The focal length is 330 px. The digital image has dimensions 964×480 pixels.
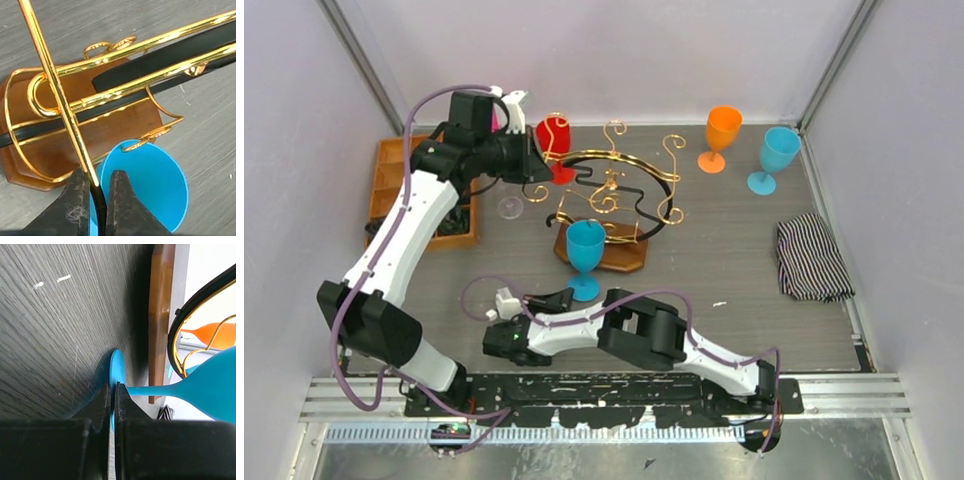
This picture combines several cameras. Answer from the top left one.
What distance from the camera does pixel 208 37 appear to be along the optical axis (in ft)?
0.508

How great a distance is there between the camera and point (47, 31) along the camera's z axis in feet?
1.354

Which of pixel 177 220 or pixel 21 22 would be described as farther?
pixel 21 22

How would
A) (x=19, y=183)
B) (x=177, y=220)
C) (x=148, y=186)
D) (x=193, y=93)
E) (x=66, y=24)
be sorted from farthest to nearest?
(x=193, y=93)
(x=66, y=24)
(x=19, y=183)
(x=148, y=186)
(x=177, y=220)

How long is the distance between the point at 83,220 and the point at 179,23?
0.464 meters

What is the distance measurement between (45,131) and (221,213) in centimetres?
35.9

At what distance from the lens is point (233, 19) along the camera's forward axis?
0.518ft

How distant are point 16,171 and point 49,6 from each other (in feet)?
0.675

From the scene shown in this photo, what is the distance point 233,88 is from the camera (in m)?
0.553

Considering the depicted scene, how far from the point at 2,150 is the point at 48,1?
0.192 m

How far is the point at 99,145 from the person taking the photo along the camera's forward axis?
0.418m

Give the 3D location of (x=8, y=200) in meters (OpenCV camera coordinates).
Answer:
(-0.130, 0.097, 0.384)

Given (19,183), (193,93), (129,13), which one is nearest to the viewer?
(19,183)

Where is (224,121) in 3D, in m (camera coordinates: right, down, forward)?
(0.171, 0.007, 0.543)

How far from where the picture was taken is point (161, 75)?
0.515 feet

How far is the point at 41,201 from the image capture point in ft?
1.316

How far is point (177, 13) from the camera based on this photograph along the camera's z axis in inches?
19.86

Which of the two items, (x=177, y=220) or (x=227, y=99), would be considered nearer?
(x=177, y=220)

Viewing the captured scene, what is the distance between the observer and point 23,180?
14.36 inches

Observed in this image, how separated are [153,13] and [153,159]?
0.259 m

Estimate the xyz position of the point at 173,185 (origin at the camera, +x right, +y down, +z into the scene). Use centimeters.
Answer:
(5.1, 6.2, 30.4)

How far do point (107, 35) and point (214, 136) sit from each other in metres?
0.232
